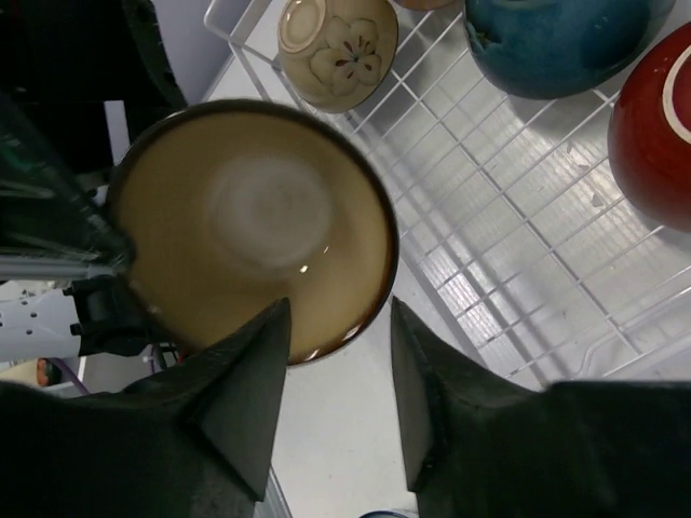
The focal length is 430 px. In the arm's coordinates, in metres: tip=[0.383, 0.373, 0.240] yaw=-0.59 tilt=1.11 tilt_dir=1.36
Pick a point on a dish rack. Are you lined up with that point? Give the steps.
Dish rack: at (553, 283)
Spot straight below the gripper: (523, 306)
Error right in the picture: about 0.022 m
Error up in the picture: about 0.018 m
Picture right, in the arm's axes = (cos(yaw), sin(yaw)) = (cos(-0.59), sin(-0.59)) = (0.831, -0.556)
Picture up, in the arm's axes = (-sin(yaw), cos(yaw)) = (0.556, 0.831)
Move = error right * picture right + error up * picture up = 0.022 * (0.831, -0.556) + 0.018 * (0.556, 0.831) = (0.028, 0.003) m
Target = tip + move = (0.383, 0.373) + (0.028, 0.003) = (0.411, 0.376) m
Distance to move = sqrt(0.028^2 + 0.003^2) = 0.028 m
Lined up (within 0.02 m)? 0.028 >= 0.02, so no
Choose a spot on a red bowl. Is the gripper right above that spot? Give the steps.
Red bowl: at (651, 118)
Spot straight below the gripper: (523, 306)
Error right in the picture: about 0.091 m
Error up in the picture: about 0.090 m
Picture right, in the arm's axes = (cos(yaw), sin(yaw)) = (cos(-0.59), sin(-0.59)) = (0.831, -0.556)
Picture up, in the arm's axes = (-sin(yaw), cos(yaw)) = (0.556, 0.831)
Move = error right * picture right + error up * picture up = 0.091 * (0.831, -0.556) + 0.090 * (0.556, 0.831) = (0.126, 0.024) m
Target = tip + move = (0.383, 0.373) + (0.126, 0.024) = (0.509, 0.397) m
Distance to move = sqrt(0.126^2 + 0.024^2) = 0.128 m
Lined up (within 0.02 m)? 0.128 >= 0.02, so no
